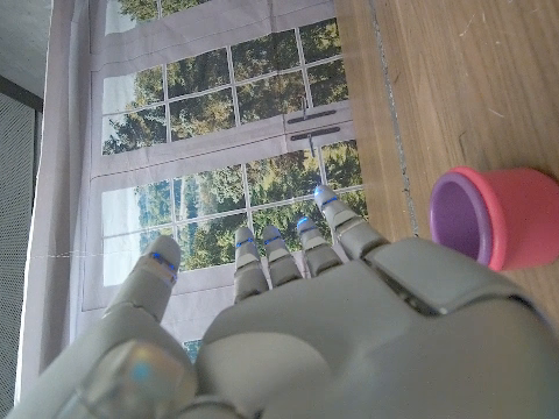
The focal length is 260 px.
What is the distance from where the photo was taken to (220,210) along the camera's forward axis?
2.167 feet

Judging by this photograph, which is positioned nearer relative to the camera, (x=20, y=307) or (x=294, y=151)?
(x=294, y=151)

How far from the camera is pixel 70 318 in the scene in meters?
0.644

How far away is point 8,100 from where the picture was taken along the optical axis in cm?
129.3

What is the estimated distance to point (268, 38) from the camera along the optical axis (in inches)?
28.99

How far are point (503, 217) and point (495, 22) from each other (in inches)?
5.09

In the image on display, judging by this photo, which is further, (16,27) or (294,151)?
(16,27)

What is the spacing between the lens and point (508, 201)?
0.447 ft

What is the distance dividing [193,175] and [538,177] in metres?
0.661

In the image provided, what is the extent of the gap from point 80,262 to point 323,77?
76.8cm

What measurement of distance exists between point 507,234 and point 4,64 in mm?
1876

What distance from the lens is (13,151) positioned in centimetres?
126.5

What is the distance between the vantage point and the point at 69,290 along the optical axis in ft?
2.165

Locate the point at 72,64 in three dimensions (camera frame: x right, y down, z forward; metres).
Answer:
(-0.624, -0.401, 0.802)

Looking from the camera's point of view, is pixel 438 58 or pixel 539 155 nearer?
pixel 539 155

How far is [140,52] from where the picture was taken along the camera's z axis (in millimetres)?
796

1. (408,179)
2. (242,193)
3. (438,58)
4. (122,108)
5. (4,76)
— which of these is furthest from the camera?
(4,76)

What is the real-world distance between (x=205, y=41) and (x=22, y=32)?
0.920 metres

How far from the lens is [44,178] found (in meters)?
0.713

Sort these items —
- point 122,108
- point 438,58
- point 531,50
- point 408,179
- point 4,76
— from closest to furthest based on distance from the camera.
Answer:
point 531,50, point 438,58, point 408,179, point 122,108, point 4,76

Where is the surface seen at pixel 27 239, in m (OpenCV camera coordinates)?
(-1.191, 0.130, 1.239)

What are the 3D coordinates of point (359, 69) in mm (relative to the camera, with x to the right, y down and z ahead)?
(162, -262, 535)

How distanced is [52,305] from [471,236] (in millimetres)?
857
